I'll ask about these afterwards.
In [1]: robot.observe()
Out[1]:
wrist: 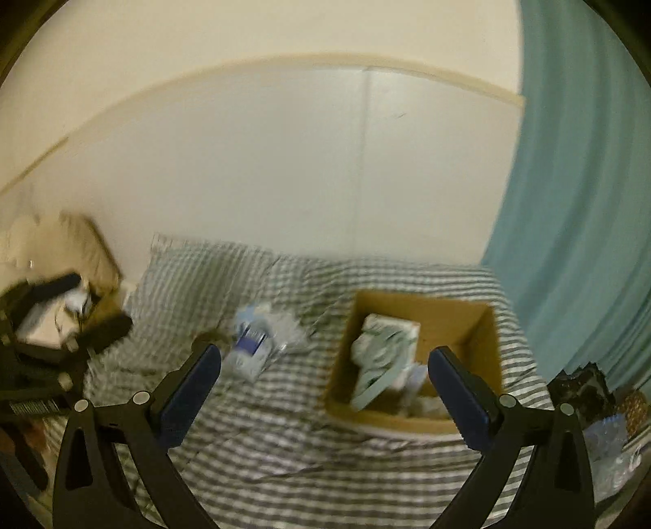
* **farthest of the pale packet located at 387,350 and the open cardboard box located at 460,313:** the open cardboard box
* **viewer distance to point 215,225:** 22.2 inches
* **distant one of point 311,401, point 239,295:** point 239,295
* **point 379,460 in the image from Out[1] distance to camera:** 10.1 inches
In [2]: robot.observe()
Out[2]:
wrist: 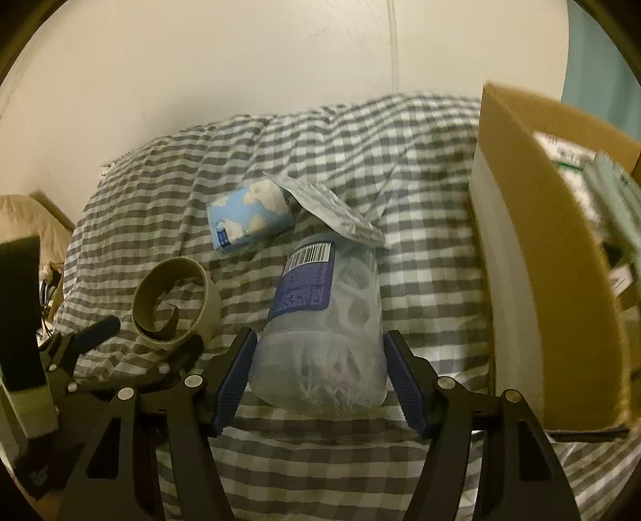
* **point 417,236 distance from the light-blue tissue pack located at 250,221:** 5.1 inches
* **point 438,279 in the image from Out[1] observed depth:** 19.0 inches
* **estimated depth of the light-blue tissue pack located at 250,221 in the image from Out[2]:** 7.5 inches
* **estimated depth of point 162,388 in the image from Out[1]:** 2.6 inches
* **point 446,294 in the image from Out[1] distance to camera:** 18.0 inches
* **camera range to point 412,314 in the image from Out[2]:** 5.6 inches
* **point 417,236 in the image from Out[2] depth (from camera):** 6.8 inches
